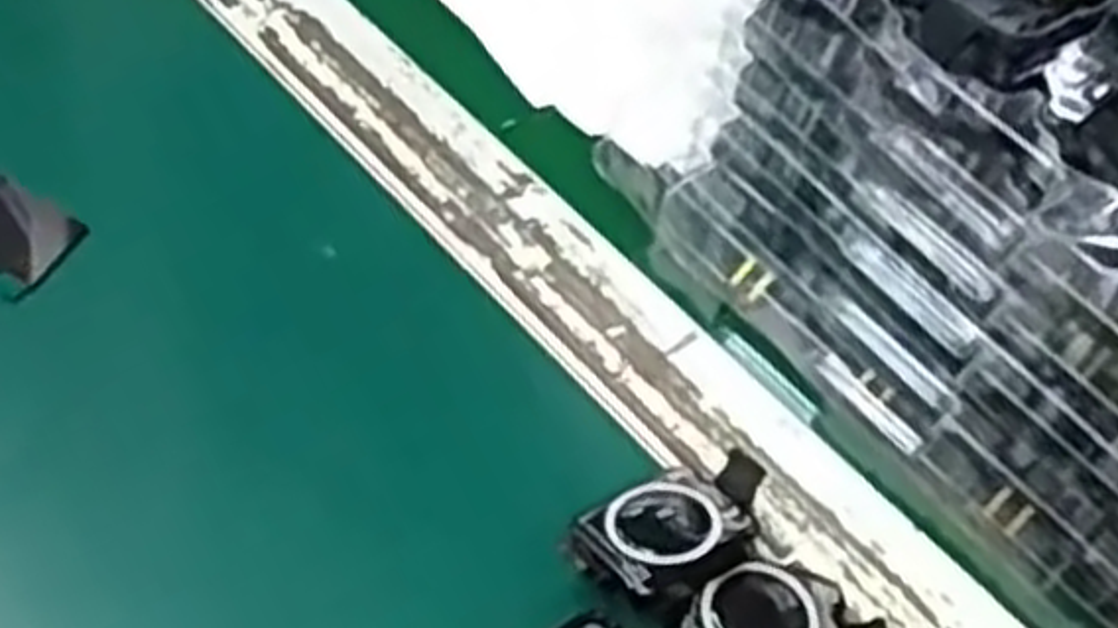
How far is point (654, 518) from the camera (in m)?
0.341
